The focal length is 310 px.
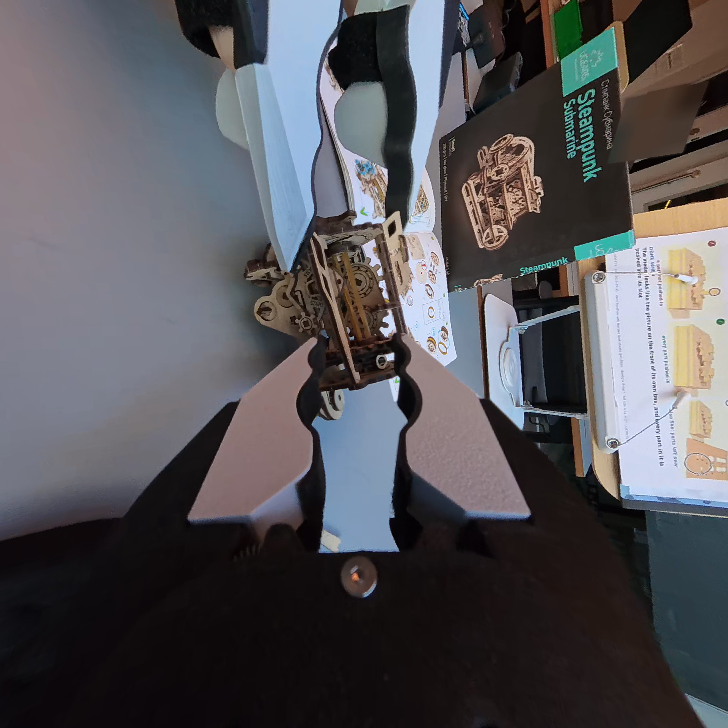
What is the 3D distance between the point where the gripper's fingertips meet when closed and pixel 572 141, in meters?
0.301

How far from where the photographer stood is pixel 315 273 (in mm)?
136

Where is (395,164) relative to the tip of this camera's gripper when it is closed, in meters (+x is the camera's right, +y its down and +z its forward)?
(0.018, -0.088, 0.001)

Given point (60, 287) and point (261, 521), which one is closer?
point (261, 521)

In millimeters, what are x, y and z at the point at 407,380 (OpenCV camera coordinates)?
(15, 6, 103)

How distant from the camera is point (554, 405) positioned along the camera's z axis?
4.146ft

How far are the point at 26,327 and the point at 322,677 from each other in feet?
0.485

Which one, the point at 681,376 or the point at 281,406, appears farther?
the point at 681,376

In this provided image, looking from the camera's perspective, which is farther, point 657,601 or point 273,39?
point 657,601

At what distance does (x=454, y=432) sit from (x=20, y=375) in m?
0.151

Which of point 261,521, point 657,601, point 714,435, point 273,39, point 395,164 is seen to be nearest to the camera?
point 261,521

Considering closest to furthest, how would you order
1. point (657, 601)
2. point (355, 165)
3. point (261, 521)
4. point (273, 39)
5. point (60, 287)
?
point (261, 521) → point (273, 39) → point (60, 287) → point (355, 165) → point (657, 601)

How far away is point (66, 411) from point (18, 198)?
8.0 centimetres

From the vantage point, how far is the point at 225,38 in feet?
0.320

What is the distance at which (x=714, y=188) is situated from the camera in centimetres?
318.9

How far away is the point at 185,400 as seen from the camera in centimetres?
14.9

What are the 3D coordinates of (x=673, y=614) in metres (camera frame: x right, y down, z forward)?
(3.032, 2.456, 2.991)

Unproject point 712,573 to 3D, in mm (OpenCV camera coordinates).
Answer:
(3240, 1943, 2838)

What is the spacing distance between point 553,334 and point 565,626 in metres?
1.440

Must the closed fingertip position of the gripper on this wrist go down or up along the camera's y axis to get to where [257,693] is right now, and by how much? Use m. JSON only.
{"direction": "down", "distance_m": 0.055}

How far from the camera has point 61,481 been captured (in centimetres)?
11.5

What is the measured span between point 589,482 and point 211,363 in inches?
224.44

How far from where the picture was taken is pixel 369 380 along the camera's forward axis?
0.148 m

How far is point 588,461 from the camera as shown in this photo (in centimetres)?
147.5

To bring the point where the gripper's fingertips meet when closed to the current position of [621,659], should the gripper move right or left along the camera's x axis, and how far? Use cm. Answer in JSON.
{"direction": "right", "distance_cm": 3.8}

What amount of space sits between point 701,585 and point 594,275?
4.437 metres

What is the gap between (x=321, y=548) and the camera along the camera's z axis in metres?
0.205
